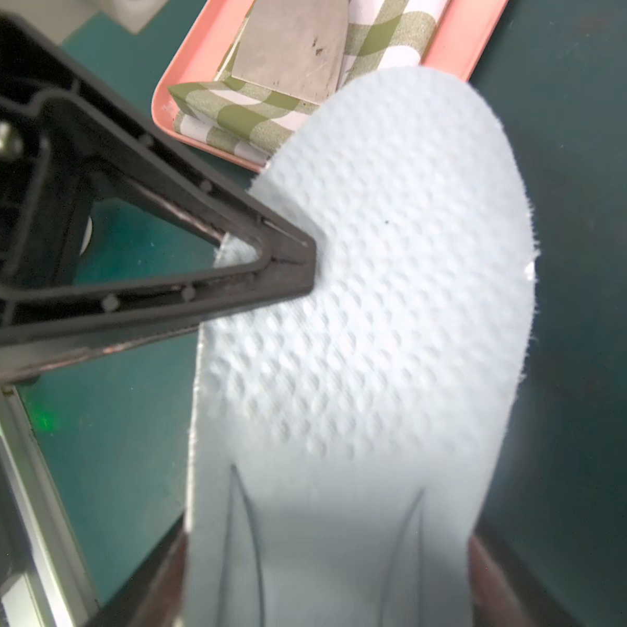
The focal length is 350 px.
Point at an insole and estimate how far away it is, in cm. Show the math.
Location: (354, 379)
Opposite edges: (199, 338), (523, 365)
Apparent span = √((523 − 199)² + (365 − 338)²) = 325 px
True span ≈ 7.6 cm
Distance = focal length × true span ÷ apparent span = 350 × 7.6 ÷ 325 = 8.2 cm
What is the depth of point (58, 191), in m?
0.08
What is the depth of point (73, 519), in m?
0.22
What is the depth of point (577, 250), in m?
0.18
